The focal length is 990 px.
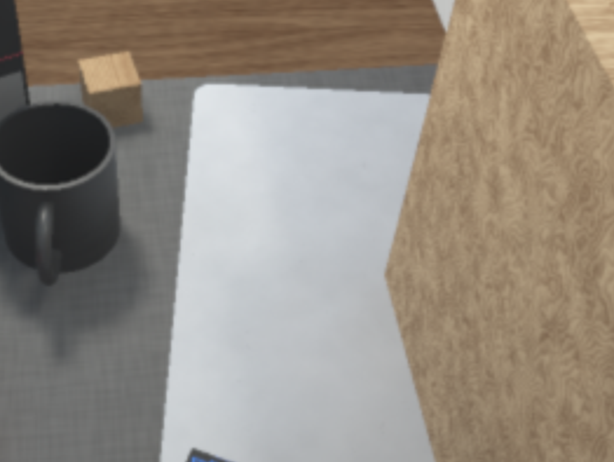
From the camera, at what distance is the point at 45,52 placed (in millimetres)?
1716

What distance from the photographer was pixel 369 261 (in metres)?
0.67

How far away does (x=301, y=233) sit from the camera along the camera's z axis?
67.5 centimetres

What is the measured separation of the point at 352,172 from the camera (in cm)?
71.8
